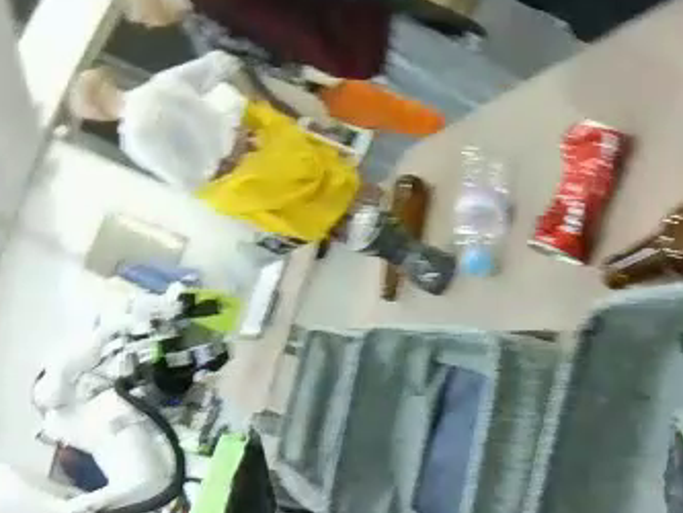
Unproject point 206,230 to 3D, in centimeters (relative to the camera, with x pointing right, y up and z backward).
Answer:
(-112.5, 20.9, -608.1)

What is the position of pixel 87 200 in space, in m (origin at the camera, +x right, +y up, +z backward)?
(-2.153, 0.463, -6.007)

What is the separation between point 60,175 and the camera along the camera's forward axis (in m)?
5.99

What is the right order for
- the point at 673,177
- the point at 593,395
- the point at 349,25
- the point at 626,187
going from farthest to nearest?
the point at 349,25
the point at 626,187
the point at 673,177
the point at 593,395

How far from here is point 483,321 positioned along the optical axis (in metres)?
0.78

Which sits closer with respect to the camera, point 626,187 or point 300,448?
point 626,187

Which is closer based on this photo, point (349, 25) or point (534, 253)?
point (534, 253)

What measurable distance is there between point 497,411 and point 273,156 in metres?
2.20

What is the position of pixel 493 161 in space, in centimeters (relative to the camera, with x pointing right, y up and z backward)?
(18.7, 11.9, -90.3)

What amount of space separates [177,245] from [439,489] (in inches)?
219.33

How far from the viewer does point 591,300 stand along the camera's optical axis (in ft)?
1.97

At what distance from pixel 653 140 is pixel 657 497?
312 mm

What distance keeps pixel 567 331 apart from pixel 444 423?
194mm

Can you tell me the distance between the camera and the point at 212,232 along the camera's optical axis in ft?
19.93

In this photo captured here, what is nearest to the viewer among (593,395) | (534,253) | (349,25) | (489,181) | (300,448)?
(593,395)

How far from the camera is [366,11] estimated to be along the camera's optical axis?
2.21 metres

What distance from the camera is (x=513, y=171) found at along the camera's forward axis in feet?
2.76

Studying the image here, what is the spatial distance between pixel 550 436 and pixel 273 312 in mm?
2274

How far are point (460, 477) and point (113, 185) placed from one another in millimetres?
5843

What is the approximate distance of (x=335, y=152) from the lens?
2767 millimetres

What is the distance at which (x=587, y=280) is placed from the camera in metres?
0.61

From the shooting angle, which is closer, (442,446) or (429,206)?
(442,446)

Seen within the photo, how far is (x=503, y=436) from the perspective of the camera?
0.51 m
